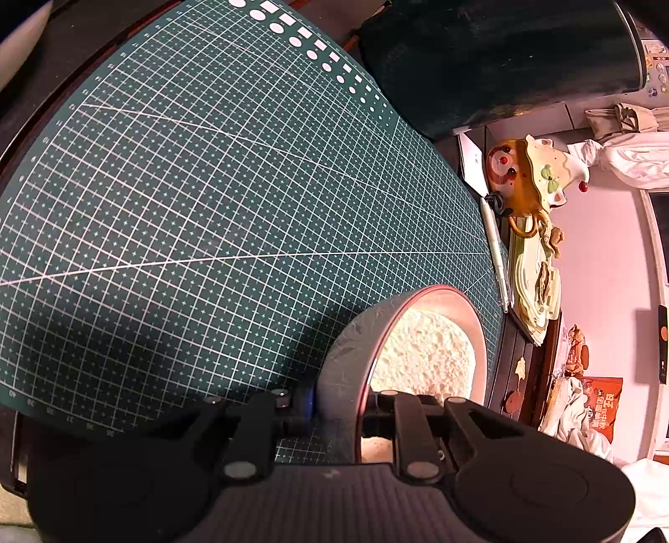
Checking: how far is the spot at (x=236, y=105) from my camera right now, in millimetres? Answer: 152 millimetres.
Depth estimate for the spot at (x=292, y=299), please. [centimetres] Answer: 17.8 centimetres.
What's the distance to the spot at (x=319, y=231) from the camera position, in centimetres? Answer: 19.2 centimetres.
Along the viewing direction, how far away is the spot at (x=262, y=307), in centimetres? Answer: 16.5 centimetres.
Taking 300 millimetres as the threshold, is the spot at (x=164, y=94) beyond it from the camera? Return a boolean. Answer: False
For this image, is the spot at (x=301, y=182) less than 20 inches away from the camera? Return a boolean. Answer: True
